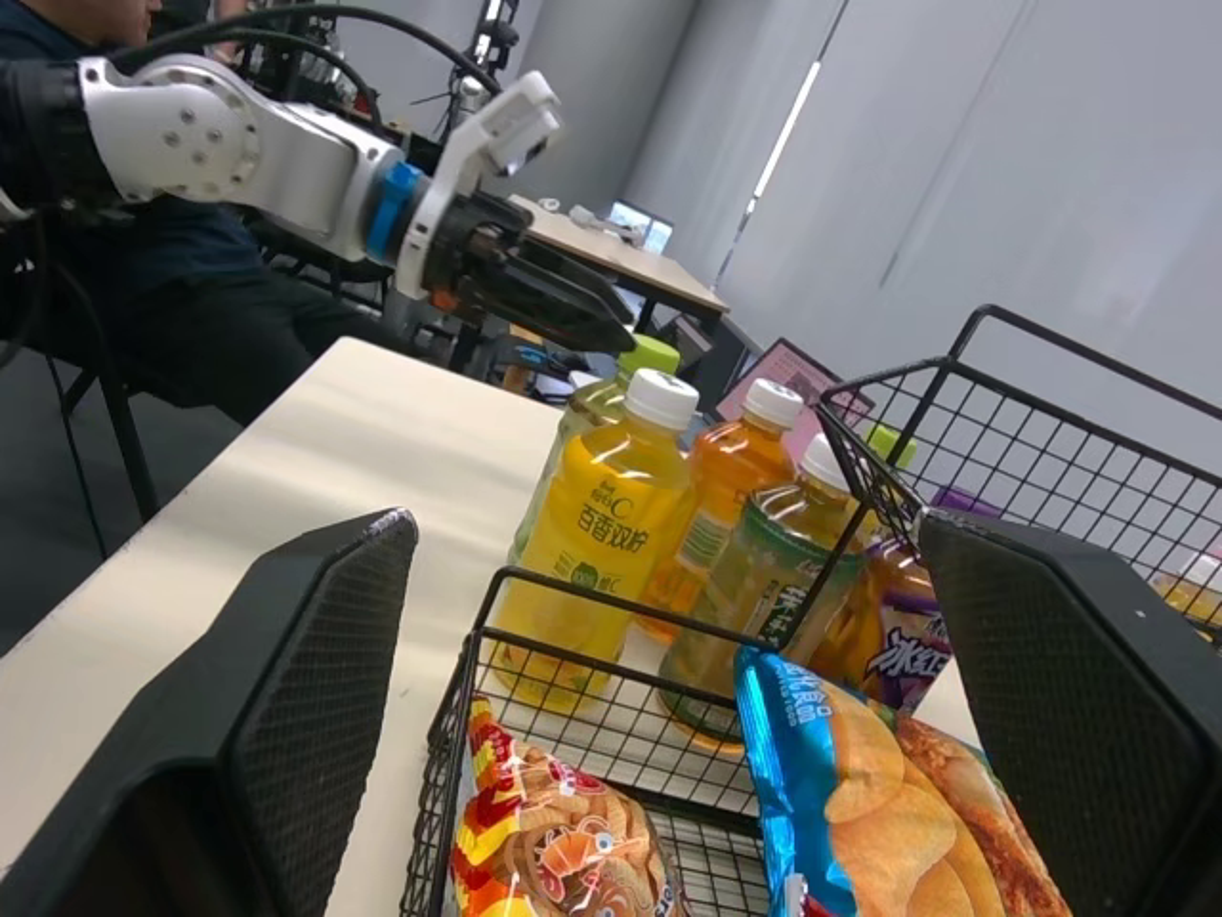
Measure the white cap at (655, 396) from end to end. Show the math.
True span ≈ 3.0 cm
Endpoints: (628, 387), (693, 410)
Span in the image = √((693 − 628)² + (410 − 387)²) = 69 px
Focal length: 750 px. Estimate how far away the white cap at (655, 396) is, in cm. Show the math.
Distance = focal length × true span ÷ span in the image = 750 × 3.0 ÷ 69 = 32.6 cm
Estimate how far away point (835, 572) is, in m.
0.339
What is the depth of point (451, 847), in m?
0.198
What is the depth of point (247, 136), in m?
0.344
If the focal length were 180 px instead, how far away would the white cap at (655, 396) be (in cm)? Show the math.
Distance = focal length × true span ÷ span in the image = 180 × 3.0 ÷ 69 = 7.8 cm
